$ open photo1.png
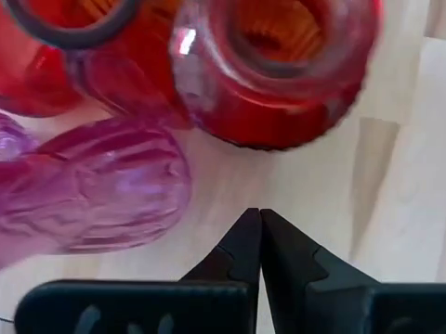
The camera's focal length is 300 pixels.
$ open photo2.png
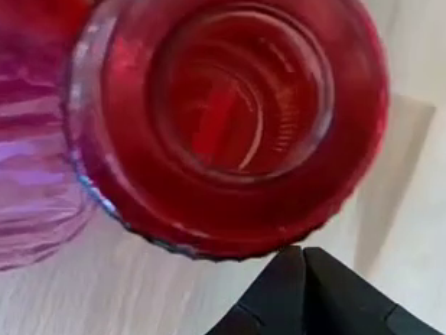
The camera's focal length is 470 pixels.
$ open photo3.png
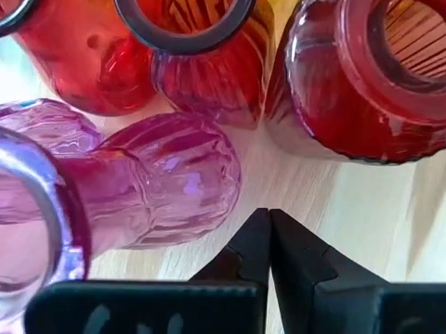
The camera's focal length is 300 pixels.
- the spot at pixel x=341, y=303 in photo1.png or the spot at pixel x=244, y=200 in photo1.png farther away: spot at pixel x=244, y=200 in photo1.png
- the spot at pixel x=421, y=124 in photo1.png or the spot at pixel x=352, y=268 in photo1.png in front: spot at pixel x=352, y=268 in photo1.png
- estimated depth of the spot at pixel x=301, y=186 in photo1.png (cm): 23.1
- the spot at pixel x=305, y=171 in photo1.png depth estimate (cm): 23.0
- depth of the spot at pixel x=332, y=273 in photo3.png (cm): 5.9
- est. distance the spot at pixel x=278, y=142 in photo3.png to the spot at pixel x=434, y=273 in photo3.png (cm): 15.7
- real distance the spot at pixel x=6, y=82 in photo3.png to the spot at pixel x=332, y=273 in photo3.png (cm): 28.3
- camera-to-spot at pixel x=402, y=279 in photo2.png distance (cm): 24.3
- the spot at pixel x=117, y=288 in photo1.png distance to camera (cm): 3.5
